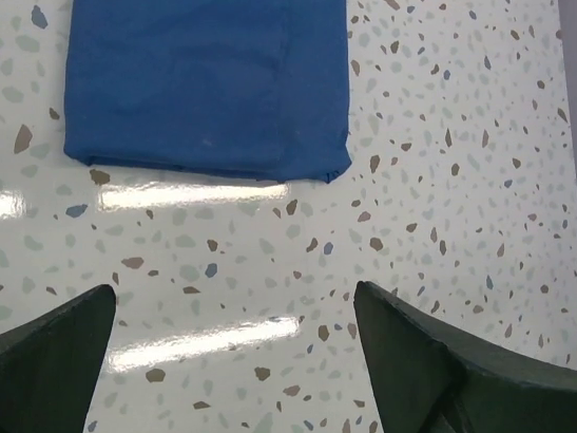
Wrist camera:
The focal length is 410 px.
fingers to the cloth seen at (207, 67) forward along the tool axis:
288 millimetres
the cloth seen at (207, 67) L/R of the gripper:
Left
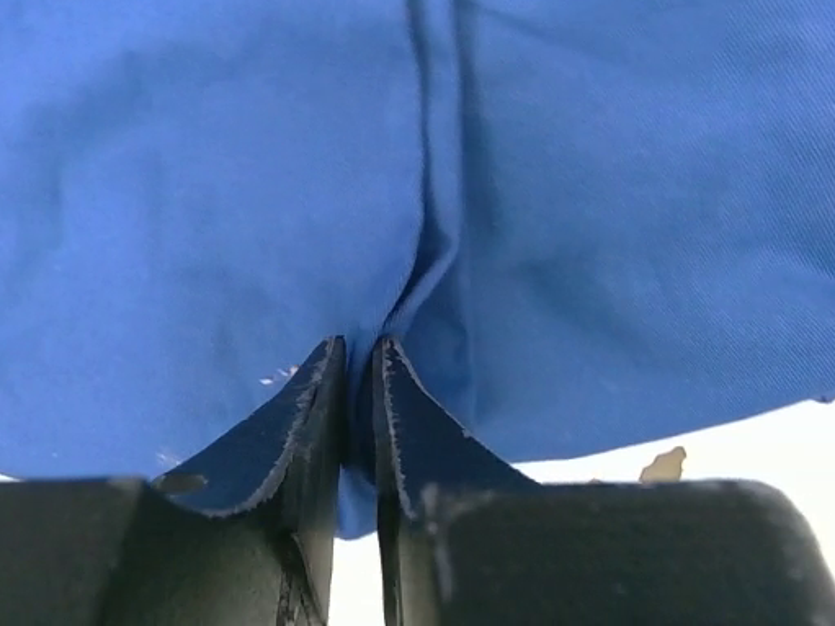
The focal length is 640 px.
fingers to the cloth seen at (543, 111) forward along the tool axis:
38 millimetres
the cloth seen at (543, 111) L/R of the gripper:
Right
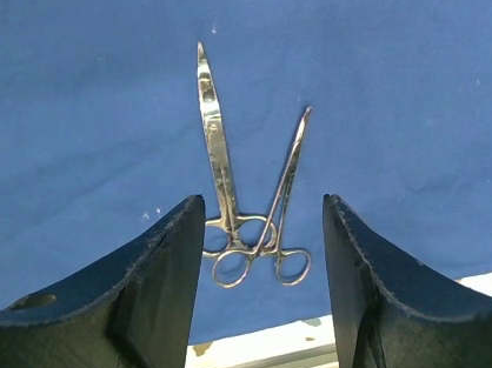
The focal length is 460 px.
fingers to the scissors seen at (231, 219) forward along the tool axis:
65 millimetres
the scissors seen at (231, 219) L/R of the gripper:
Left
